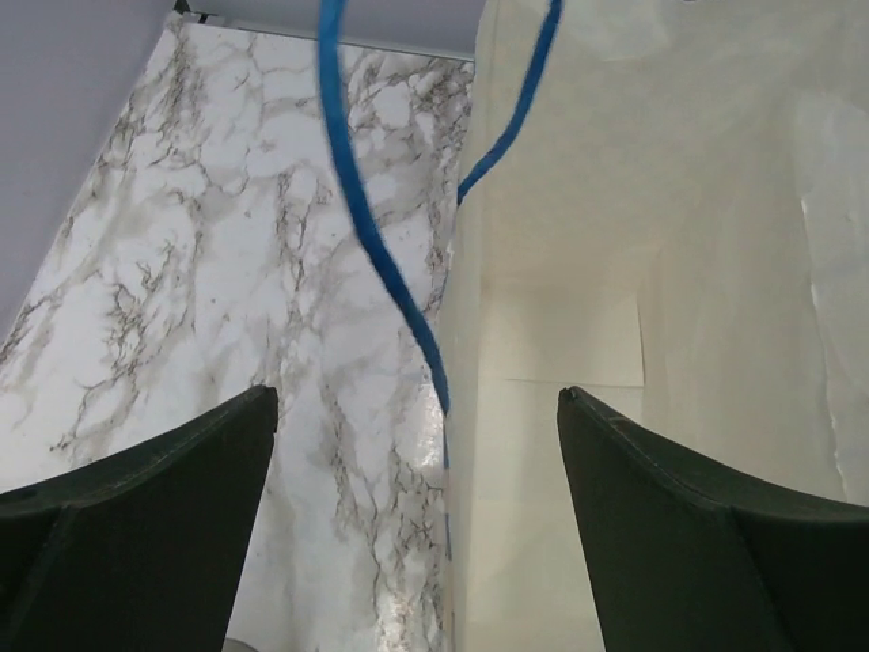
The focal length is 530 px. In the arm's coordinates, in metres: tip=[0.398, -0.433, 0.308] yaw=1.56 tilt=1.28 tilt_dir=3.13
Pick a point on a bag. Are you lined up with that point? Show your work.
Bag: pixel (641, 302)
Spot straight below the gripper: (441, 501)
Error right in the picture ~ 0.174 m
Error up in the picture ~ 0.162 m
Picture right, in the arm's axes = (cos(yaw), sin(yaw)) = (cos(1.56), sin(1.56)) = (0.011, 1.000)
Picture up, in the arm's axes = (-sin(yaw), cos(yaw)) = (-1.000, 0.011)
Move = error right * picture right + error up * picture up = 0.174 * (0.011, 1.000) + 0.162 * (-1.000, 0.011) = (-0.160, 0.176) m
Target = tip + move = (0.398, -0.433) + (-0.160, 0.176) = (0.238, -0.257) m
Distance to move = sqrt((-0.160)**2 + 0.176**2) = 0.238 m
Lined up (within 0.02 m)? 0.238 >= 0.02, so no
